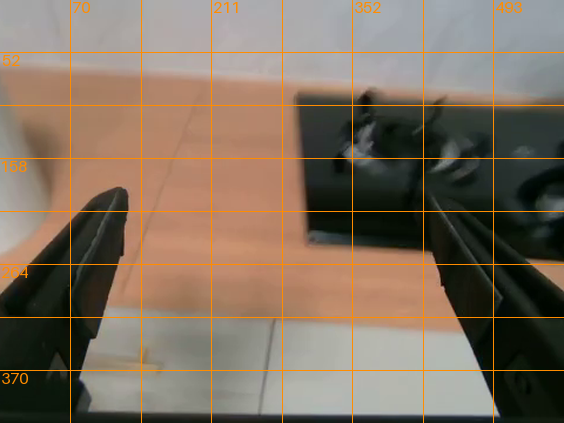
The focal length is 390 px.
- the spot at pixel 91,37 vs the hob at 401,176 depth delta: 23.1cm
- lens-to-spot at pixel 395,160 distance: 58.0cm
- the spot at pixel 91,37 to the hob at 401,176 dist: 70.0cm
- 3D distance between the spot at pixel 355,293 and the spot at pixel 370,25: 60.4cm
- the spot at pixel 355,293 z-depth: 39.6cm
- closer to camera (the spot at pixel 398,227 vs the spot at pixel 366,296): the spot at pixel 366,296
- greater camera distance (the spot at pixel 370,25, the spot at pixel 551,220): the spot at pixel 370,25
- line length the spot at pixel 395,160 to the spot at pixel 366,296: 25.8cm
